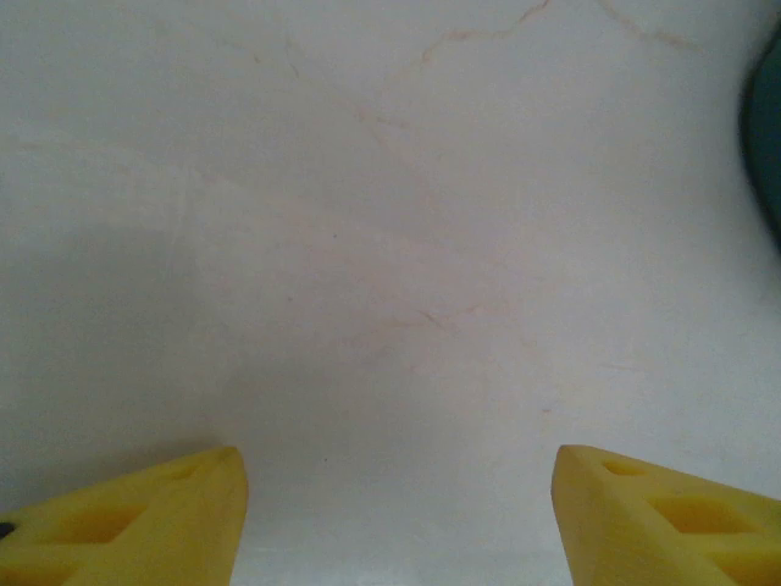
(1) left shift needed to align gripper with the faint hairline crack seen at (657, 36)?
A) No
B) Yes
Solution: A
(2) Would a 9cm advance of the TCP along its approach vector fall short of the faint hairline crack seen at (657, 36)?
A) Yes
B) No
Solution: A
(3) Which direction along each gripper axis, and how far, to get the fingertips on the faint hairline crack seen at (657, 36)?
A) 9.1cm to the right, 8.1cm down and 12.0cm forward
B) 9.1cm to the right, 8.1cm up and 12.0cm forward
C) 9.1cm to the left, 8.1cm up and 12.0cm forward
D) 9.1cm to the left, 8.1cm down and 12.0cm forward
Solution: B
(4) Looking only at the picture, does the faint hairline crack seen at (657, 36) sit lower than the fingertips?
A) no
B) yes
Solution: A
